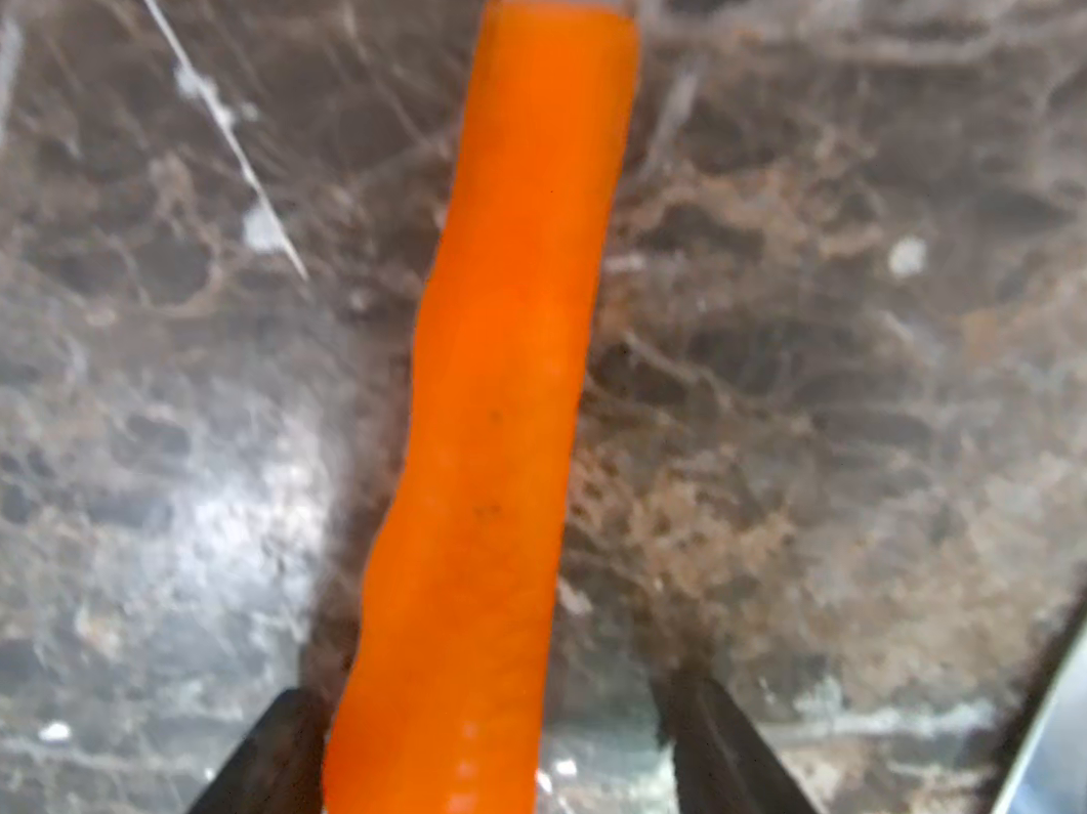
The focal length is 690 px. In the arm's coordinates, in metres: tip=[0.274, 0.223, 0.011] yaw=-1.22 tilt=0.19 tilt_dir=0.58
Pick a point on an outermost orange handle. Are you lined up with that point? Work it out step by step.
Outermost orange handle: at (396, 783)
Spot straight below the gripper: (504, 722)
Offset right in the image ≈ -0.012 m
Offset up in the image ≈ 0.005 m (measured parallel to the ground, though from here the point appears below the landing spot)
Image right, in the arm's axes = (cos(yaw), sin(yaw)) = (cos(-1.22), sin(-1.22)) = (0.344, -0.939)
Image up, in the arm's axes = (-sin(yaw), cos(yaw)) = (0.939, 0.344)
Move = offset right × image right + offset up × image up = -0.012 × (0.344, -0.939) + 0.005 × (0.939, 0.344) = (0.001, 0.013) m
New position = tip + move = (0.274, 0.223) + (0.001, 0.013) = (0.275, 0.236) m
Length of the move = √(0.001² + 0.013²) = 0.013 m
Lined up (within 0.02 m)? 0.013 < 0.02, so yes
